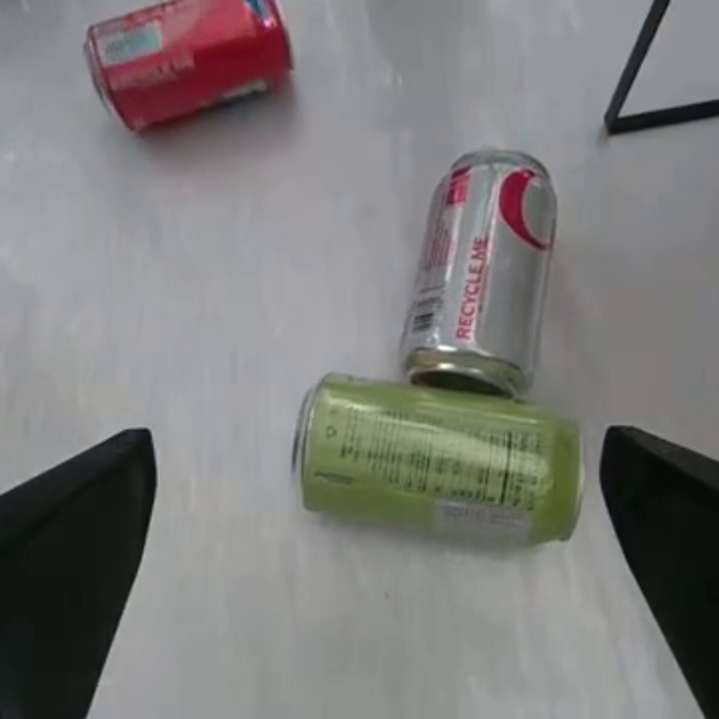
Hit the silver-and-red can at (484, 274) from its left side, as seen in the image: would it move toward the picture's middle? No
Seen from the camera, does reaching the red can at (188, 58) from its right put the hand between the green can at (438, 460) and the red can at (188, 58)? Yes
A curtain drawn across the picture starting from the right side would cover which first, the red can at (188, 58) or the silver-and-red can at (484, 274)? The silver-and-red can
